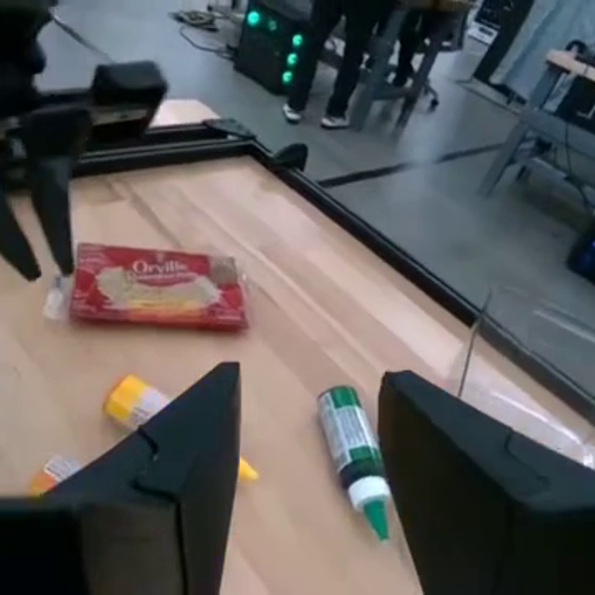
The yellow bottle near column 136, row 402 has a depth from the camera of 37 cm.
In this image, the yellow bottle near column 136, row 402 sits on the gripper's left.
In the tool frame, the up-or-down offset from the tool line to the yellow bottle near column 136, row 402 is 15 cm down.
